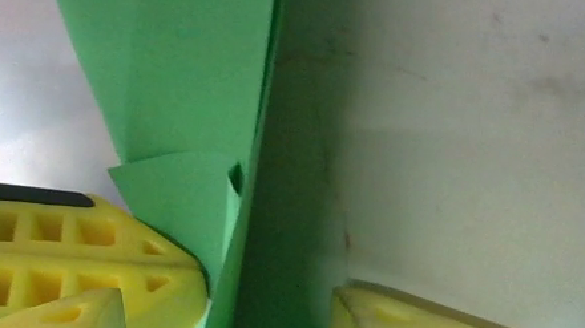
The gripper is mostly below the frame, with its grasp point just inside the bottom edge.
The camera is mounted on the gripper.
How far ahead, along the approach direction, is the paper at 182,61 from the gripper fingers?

4 centimeters

